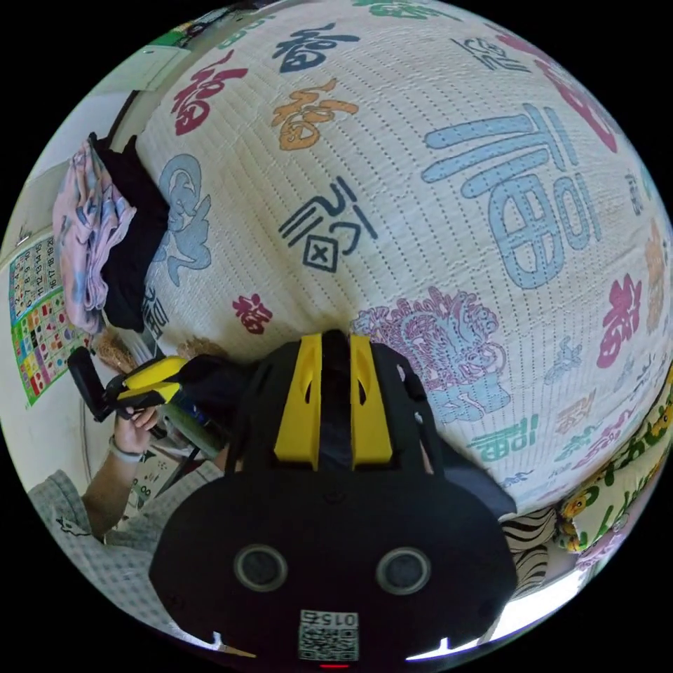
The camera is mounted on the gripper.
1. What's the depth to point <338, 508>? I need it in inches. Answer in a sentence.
Point <338, 508> is at a depth of 1.6 in.
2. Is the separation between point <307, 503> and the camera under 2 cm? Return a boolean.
False
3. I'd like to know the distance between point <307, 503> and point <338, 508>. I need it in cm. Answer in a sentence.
The actual distance between point <307, 503> and point <338, 508> is close to 0.9 cm.
